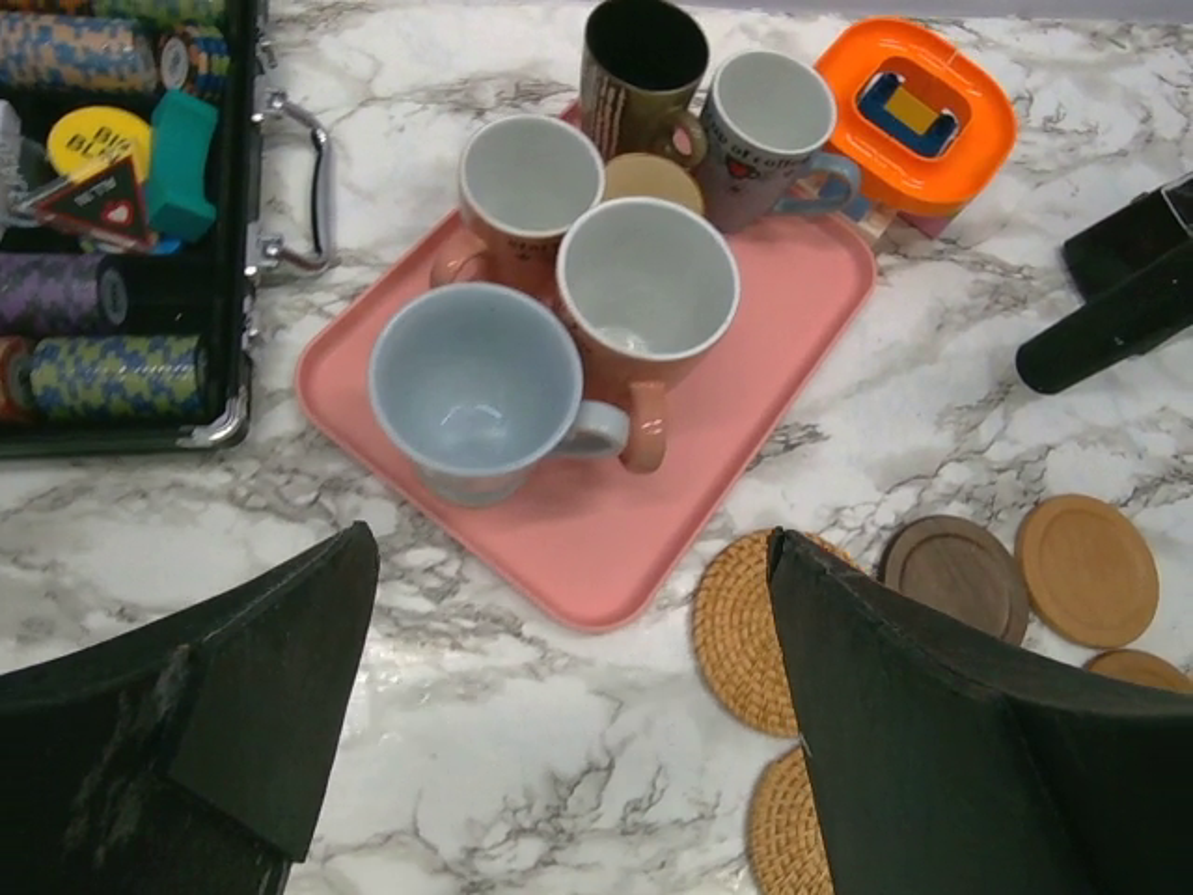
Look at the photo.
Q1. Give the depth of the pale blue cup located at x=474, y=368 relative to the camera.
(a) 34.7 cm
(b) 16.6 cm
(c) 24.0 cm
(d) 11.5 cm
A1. a

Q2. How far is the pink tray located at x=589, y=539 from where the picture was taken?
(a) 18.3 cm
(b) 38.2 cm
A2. b

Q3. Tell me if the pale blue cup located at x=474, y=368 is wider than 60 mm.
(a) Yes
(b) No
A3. a

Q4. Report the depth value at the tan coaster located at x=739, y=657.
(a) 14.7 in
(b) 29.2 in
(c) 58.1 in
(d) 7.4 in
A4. a

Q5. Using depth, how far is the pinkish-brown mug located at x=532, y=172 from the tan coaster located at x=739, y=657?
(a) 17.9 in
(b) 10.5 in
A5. b

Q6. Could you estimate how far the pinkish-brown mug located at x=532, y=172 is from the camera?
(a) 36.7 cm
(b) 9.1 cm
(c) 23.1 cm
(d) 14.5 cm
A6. a

